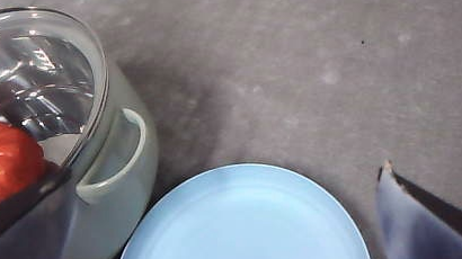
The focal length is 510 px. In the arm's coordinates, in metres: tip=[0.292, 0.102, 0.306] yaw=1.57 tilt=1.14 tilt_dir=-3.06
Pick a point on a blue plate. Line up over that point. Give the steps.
Blue plate: pixel (240, 253)
Where the gripper would land: below the picture
Gap right in the picture ≈ -0.038 m
Gap up in the picture ≈ 0.113 m
Picture right, in the arm's axes = (cos(yaw), sin(yaw)) = (cos(1.57), sin(1.57)) = (0.001, 1.000)
Picture up, in the arm's axes = (-sin(yaw), cos(yaw)) = (-1.000, 0.001)
Move = gap right × picture right + gap up × picture up = -0.038 × (0.001, 1.000) + 0.113 × (-1.000, 0.001) = (-0.113, -0.038) m
Goal = tip + move = (0.292, 0.102) + (-0.113, -0.038) = (0.179, 0.064) m
Distance to move = √((-0.113)² + (-0.038)²) = 0.119 m
Lined up to begin with (within 0.02 m)? 0.119 ≥ 0.02, so no
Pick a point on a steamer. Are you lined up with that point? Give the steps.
Steamer: pixel (112, 196)
Where the gripper would land: below the picture
Gap right in the picture ≈ -0.121 m
Gap up in the picture ≈ 0.125 m
Picture right, in the arm's axes = (cos(yaw), sin(yaw)) = (cos(1.57), sin(1.57)) = (0.001, 1.000)
Picture up, in the arm's axes = (-sin(yaw), cos(yaw)) = (-1.000, 0.001)
Move = gap right × picture right + gap up × picture up = -0.121 × (0.001, 1.000) + 0.125 × (-1.000, 0.001) = (-0.125, -0.121) m
Goal = tip + move = (0.292, 0.102) + (-0.125, -0.121) = (0.167, -0.019) m
Distance to move = √((-0.125)² + (-0.121)²) = 0.174 m
Lined up (within 0.02 m)? 0.174 ≥ 0.02, so no
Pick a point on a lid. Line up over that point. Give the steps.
Lid: pixel (26, 56)
Where the gripper would land: below the picture
Gap right in the picture ≈ -0.218 m
Gap up in the picture ≈ 0.268 m
Picture right, in the arm's axes = (cos(yaw), sin(yaw)) = (cos(1.57), sin(1.57)) = (0.001, 1.000)
Picture up, in the arm's axes = (-sin(yaw), cos(yaw)) = (-1.000, 0.001)
Move = gap right × picture right + gap up × picture up = -0.218 × (0.001, 1.000) + 0.268 × (-1.000, 0.001) = (-0.268, -0.218) m
Goal = tip + move = (0.292, 0.102) + (-0.268, -0.218) = (0.024, -0.116) m
Distance to move = √((-0.268)² + (-0.218)²) = 0.345 m
Lined up to begin with (within 0.02 m)? 0.345 ≥ 0.02, so no
